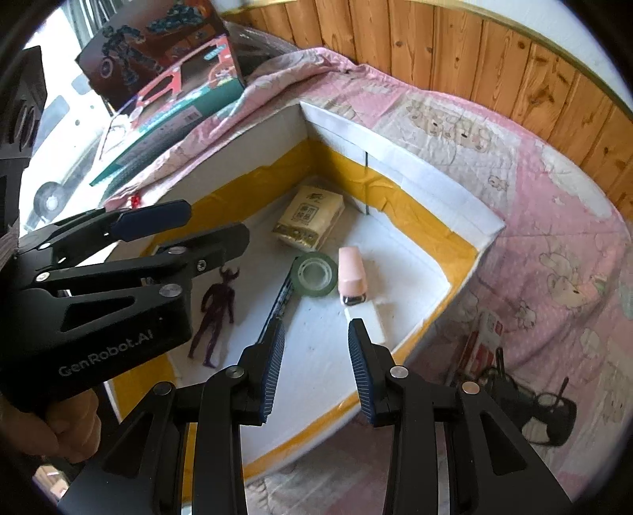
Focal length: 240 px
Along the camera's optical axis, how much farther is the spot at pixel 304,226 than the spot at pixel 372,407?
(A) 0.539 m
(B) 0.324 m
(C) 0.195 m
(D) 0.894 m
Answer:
C
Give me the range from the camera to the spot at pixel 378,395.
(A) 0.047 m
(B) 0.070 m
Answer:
B
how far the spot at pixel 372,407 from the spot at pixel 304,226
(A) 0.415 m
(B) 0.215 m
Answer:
B
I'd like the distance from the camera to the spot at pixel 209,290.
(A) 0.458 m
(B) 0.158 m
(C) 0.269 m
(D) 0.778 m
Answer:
C
